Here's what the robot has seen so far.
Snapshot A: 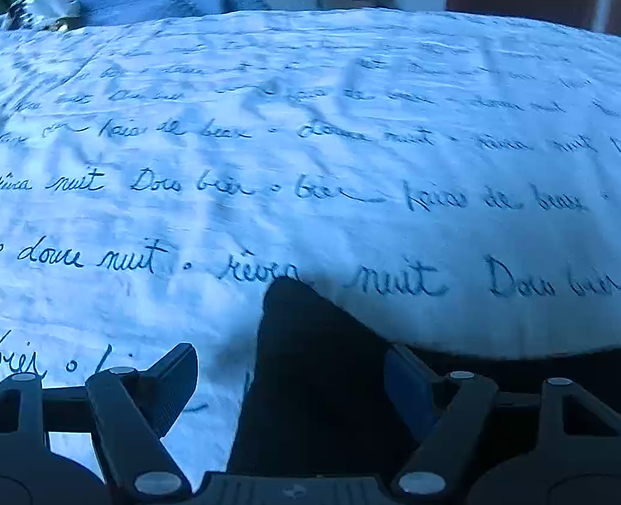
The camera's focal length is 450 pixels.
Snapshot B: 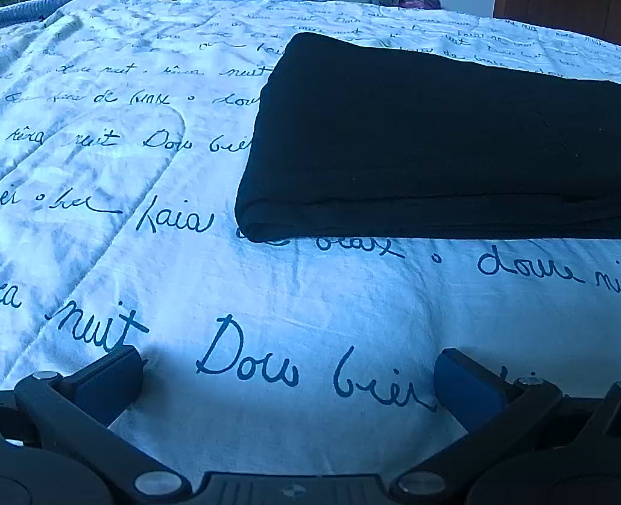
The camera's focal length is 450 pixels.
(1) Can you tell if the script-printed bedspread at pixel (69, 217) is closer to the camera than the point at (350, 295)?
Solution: No.
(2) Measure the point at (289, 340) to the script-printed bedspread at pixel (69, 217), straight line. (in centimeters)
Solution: ~13.2 centimeters.
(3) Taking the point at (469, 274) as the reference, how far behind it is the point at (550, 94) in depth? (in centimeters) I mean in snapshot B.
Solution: ~9.5 centimeters.
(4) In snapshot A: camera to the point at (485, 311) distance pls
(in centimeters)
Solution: ~18.7 centimeters.
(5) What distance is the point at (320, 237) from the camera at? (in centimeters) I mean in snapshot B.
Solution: ~19.2 centimeters.
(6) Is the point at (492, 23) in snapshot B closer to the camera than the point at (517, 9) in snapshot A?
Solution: Yes.
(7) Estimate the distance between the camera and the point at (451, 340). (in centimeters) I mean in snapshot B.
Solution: ~15.4 centimeters.
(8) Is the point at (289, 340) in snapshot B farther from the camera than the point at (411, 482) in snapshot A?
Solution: Yes.
